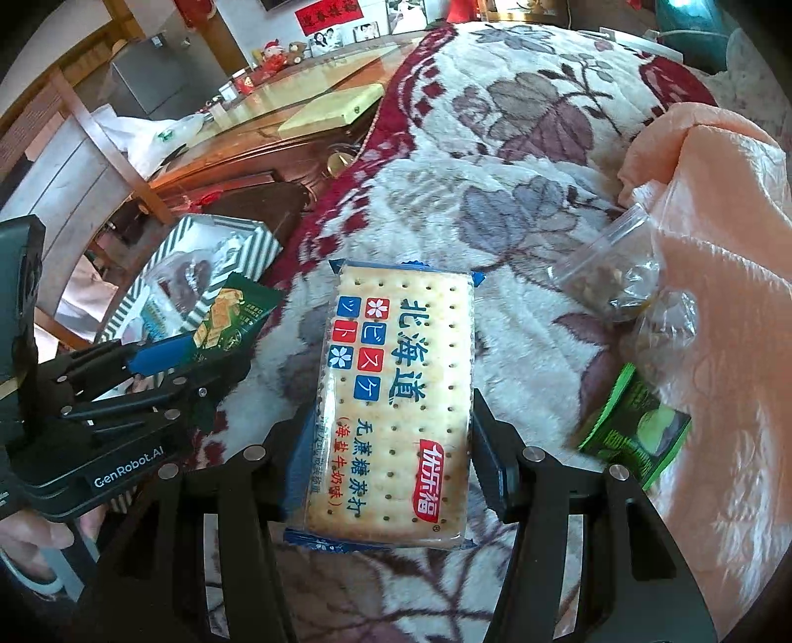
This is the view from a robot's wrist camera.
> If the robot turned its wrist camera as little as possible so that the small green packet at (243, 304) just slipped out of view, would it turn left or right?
Right
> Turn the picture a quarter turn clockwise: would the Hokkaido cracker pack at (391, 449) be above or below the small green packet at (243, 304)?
Below
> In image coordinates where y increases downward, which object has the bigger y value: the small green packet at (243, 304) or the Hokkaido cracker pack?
The Hokkaido cracker pack
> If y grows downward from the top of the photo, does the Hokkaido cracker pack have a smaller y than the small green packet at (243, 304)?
No
